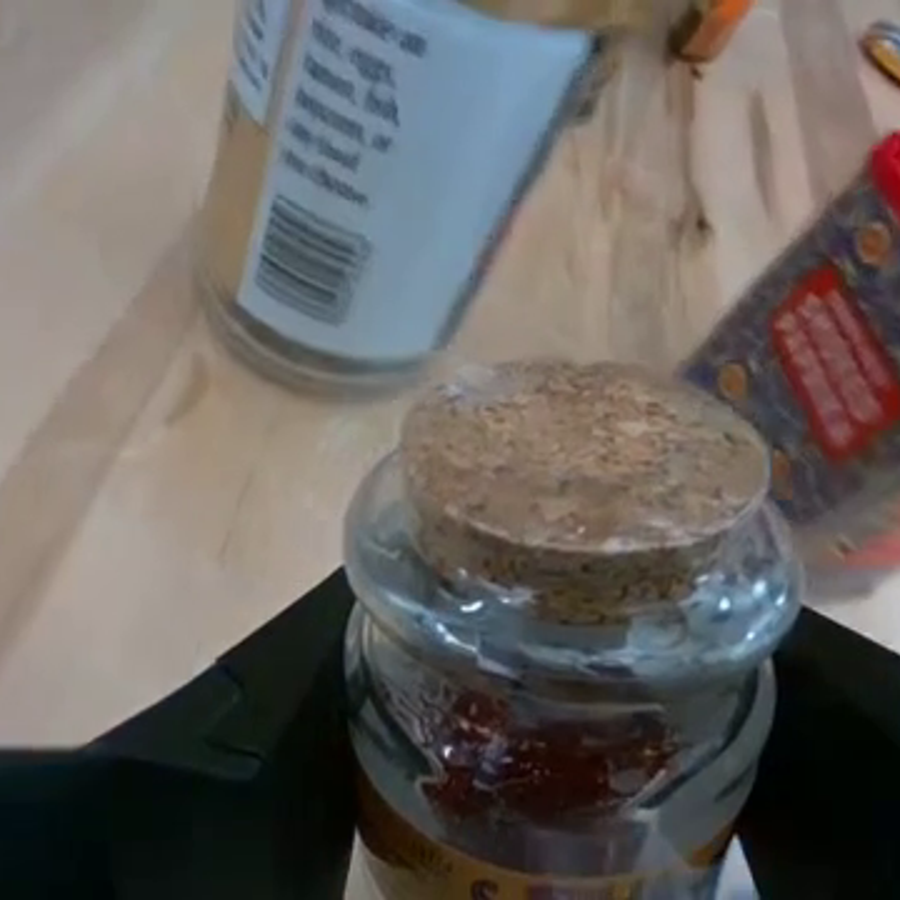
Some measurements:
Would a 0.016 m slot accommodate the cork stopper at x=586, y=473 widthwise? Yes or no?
no
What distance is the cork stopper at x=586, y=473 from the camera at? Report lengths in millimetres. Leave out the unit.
67
